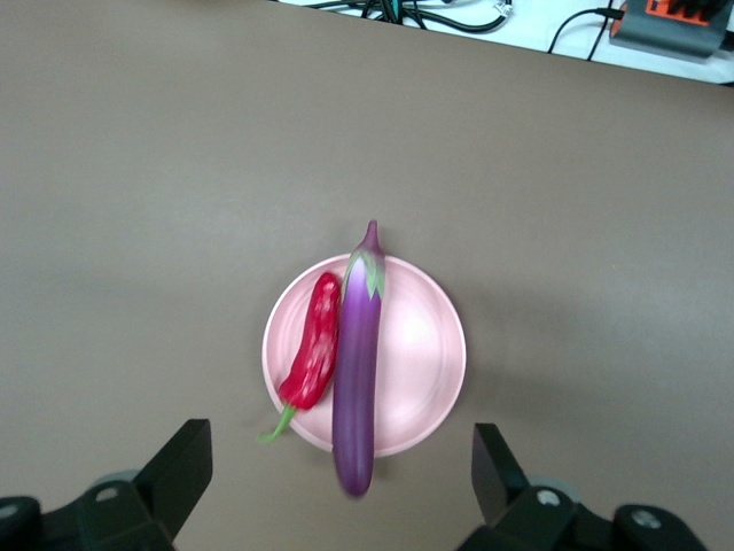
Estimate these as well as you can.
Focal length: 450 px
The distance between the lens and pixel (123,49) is 47.3 cm.
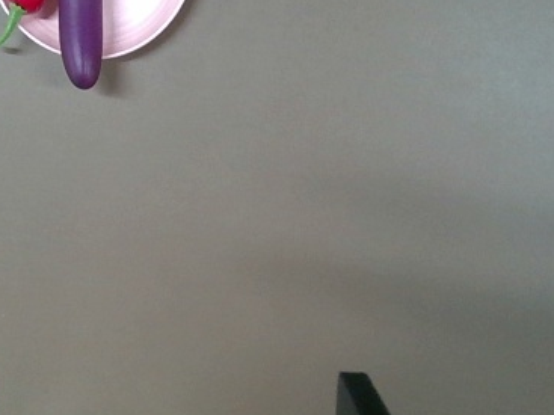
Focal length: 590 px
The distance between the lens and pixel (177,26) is 56.2 cm.
